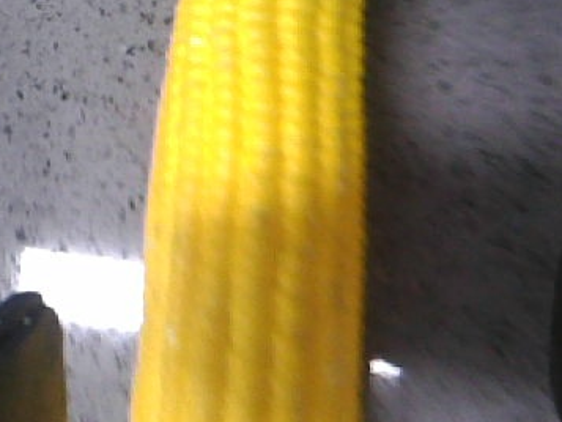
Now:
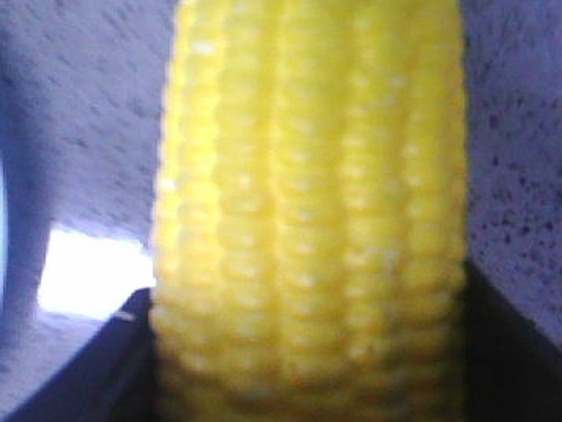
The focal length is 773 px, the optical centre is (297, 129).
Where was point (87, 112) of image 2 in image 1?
[14, 98]
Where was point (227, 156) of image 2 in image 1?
moved
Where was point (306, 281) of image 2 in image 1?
moved
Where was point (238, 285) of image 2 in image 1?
moved
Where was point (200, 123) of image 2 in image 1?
moved
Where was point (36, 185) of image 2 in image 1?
out of view
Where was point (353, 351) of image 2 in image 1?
moved
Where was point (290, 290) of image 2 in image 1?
moved
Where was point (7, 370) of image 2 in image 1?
out of view
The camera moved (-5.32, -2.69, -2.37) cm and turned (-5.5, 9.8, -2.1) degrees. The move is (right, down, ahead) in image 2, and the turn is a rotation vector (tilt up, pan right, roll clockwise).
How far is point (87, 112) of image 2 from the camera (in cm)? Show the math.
Same point in image 1: (14, 98)
Lens distortion: small
With the camera's turn undone = (14, 98) rotated by (5.5, -9.8, 2.1) degrees = (-148, 3)
Parallax in x = -148 - 87 = -235 px
Pixels from centre = -148 - 297 = -445 px
Depth = (focal length × move right - pixels from centre × move ahead) / parallax = (773 × (-5.32) - (-445) × (-2.37)) / (-235) = (-4112.36 - 1054.65) / (-235) = -5167.01 / (-235) = 22.0 cm
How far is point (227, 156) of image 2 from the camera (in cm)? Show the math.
Same point in image 1: it moved, so can't triangulate
Depth ≈ 8.9 cm
